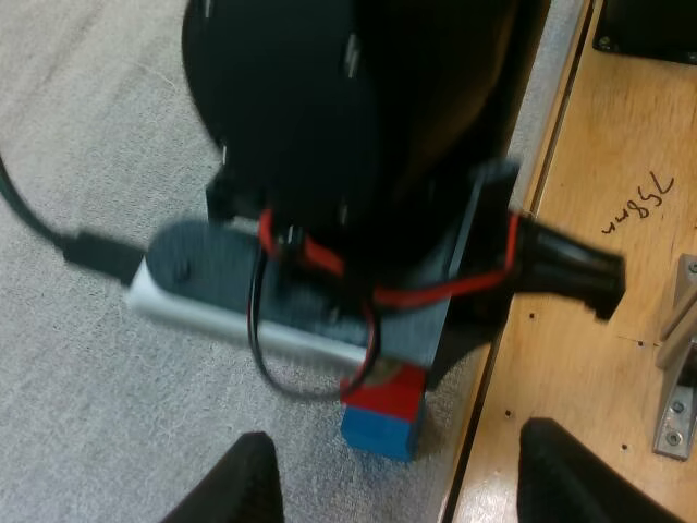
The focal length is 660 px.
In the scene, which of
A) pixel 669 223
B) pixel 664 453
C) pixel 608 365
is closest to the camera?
pixel 664 453

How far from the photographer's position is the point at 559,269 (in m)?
0.246

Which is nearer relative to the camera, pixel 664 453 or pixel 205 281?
pixel 205 281

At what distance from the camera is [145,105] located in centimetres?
57.5

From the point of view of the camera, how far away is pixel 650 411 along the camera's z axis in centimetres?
40.3

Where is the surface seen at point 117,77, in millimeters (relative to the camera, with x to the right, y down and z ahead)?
(-218, -174, 595)

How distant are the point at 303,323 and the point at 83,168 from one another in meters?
0.438

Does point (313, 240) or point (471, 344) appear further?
point (471, 344)

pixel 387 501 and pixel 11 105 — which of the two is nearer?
pixel 387 501

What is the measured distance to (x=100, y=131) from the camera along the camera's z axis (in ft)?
1.861

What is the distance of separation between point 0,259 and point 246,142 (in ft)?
1.436

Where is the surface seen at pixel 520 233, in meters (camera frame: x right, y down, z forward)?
(0.057, -0.014, 0.242)

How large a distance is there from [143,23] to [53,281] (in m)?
0.272

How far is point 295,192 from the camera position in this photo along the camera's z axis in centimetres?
16.1

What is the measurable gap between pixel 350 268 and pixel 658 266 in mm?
337

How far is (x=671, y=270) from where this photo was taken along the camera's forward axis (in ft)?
1.459

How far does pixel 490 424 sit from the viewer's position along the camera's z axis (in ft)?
1.344

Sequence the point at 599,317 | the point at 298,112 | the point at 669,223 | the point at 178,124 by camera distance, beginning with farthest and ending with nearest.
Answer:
the point at 178,124 > the point at 669,223 > the point at 599,317 > the point at 298,112

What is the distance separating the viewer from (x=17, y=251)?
1.698ft

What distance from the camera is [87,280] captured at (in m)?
0.497

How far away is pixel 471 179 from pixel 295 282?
0.197ft

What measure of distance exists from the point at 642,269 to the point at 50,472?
1.344 feet

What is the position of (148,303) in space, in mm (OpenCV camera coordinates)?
(-60, 8, 186)
